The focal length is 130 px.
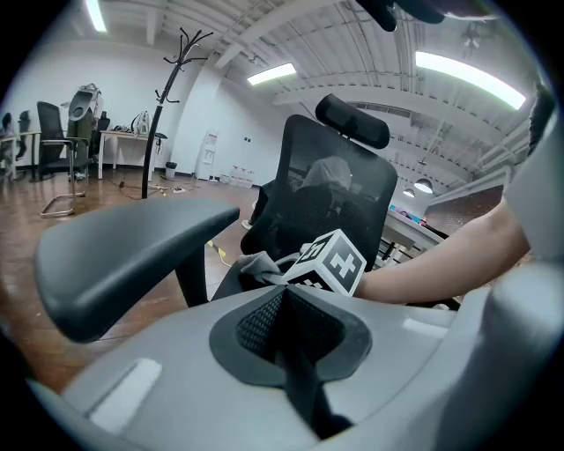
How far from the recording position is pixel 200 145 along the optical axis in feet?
8.350

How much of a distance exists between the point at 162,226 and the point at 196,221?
1.24 inches

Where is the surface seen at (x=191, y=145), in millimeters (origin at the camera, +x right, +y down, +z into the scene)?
(-2021, -1692, 2394)

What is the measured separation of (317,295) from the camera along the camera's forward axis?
8.8cm

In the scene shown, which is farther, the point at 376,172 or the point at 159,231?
the point at 376,172

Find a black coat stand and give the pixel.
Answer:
[159,109]

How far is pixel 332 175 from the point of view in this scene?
0.436m

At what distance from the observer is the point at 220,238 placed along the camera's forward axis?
1.162m

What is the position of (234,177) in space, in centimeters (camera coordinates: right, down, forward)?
(-133.2, -123.7, 352.1)

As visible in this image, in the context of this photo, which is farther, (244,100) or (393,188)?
(244,100)

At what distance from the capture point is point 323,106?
44.4cm

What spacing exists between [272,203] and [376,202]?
39.8 centimetres

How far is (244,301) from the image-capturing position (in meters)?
0.080

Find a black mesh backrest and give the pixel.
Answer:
(339, 189)

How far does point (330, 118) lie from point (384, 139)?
0.265 meters

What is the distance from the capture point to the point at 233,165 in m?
3.375

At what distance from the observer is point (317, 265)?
13.0 centimetres

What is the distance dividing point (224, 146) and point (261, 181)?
1.595 meters

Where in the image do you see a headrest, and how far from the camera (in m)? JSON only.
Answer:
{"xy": [352, 121], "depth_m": 0.471}

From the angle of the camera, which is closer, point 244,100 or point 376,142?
point 376,142
